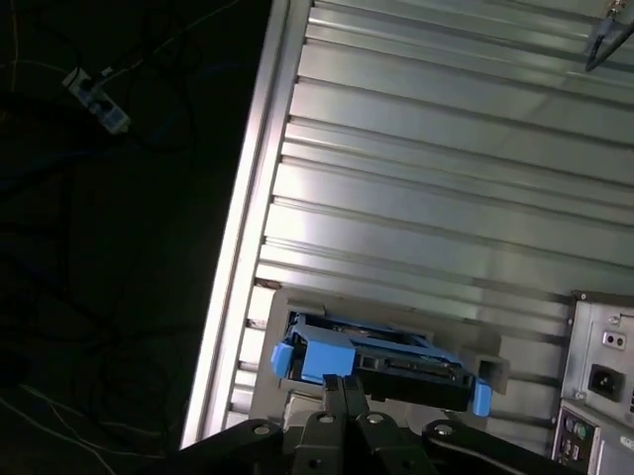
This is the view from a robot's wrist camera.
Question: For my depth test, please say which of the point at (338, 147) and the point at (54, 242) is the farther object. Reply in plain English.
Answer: The point at (54, 242), it's more distant.

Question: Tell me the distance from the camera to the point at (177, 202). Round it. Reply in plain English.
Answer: It's roughly 1.20 m from the lens.

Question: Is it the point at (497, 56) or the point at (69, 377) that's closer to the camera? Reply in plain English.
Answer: The point at (497, 56) sits closer.

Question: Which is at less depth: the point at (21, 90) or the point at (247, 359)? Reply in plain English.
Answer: Closer: the point at (247, 359)

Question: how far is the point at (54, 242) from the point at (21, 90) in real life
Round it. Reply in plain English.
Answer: That's roughly 0.48 m.

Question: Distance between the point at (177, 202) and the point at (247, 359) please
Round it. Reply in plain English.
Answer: 0.94 m

